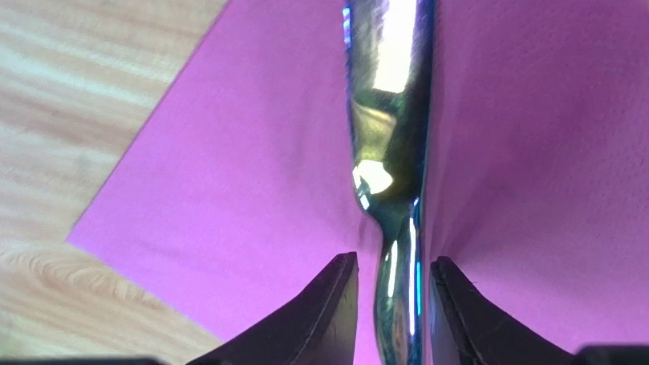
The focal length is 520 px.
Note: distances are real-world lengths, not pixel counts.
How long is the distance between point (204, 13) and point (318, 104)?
33 mm

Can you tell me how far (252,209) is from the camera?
6.48 inches

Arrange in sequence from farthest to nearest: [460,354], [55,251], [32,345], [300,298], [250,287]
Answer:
[32,345], [55,251], [250,287], [300,298], [460,354]

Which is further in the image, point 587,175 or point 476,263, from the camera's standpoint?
point 476,263

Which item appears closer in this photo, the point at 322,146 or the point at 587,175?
the point at 587,175

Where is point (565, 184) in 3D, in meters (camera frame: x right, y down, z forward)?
(0.058, 0.000, 0.117)

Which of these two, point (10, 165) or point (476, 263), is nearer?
point (476, 263)

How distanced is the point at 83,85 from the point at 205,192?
0.045m

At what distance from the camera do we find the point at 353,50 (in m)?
0.113

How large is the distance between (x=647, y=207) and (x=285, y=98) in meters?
0.091

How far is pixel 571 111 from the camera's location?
105 millimetres

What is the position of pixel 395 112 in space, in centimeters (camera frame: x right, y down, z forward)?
(1.6, -1.6, 11.7)

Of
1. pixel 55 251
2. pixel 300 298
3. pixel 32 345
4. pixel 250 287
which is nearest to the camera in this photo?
pixel 300 298

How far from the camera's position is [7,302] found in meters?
0.283

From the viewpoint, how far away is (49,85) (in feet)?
0.533

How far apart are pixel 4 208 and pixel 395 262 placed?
0.534 ft

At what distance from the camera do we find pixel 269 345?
0.083m

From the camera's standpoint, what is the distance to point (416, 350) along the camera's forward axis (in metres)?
0.168

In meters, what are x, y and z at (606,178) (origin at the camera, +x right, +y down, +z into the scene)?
(0.065, -0.001, 0.112)

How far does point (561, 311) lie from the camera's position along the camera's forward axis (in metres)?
0.144

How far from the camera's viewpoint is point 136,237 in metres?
0.199

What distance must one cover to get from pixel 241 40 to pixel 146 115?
0.044 metres

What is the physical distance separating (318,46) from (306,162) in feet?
0.115
